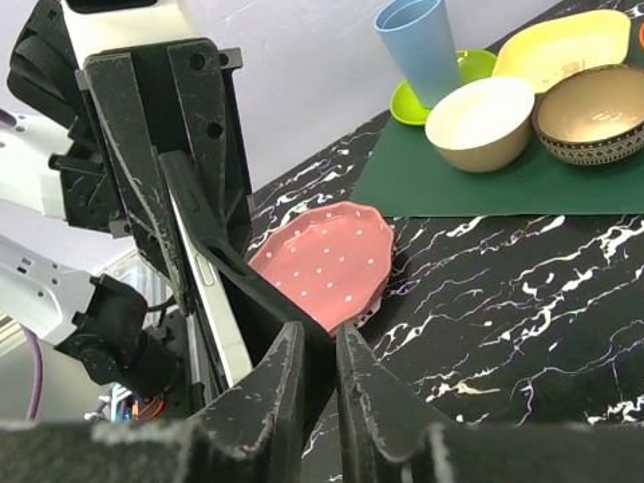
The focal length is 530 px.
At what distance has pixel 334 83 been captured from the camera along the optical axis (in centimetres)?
77.8

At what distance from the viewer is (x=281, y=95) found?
77.0 centimetres

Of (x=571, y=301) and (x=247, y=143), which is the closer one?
(x=571, y=301)

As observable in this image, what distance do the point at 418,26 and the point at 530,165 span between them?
206 mm

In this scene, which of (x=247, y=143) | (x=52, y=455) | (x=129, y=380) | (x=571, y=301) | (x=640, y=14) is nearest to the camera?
(x=52, y=455)

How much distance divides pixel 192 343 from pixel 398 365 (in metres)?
0.274

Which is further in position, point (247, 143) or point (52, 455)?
point (247, 143)

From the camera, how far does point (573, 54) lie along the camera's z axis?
63.5 cm

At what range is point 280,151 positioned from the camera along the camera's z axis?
812 mm

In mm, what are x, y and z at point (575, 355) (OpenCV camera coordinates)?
(199, 90, 404)

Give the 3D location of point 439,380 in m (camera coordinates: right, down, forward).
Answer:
(0.102, 0.120, 0.446)

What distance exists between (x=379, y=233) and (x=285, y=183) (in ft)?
0.776

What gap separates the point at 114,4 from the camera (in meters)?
0.245

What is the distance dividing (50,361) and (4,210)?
0.233 m

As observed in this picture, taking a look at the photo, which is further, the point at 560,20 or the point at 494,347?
the point at 560,20

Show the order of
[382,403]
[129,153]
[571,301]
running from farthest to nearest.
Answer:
[571,301] > [129,153] > [382,403]

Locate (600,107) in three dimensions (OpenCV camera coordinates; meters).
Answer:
(0.276, -0.132, 0.519)

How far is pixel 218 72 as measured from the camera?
0.247m

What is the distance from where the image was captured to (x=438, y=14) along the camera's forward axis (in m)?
0.613

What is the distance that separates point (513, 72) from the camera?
0.651m

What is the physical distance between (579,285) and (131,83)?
0.382 m

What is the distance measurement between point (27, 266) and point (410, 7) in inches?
20.80

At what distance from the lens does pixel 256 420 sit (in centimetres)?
8.1
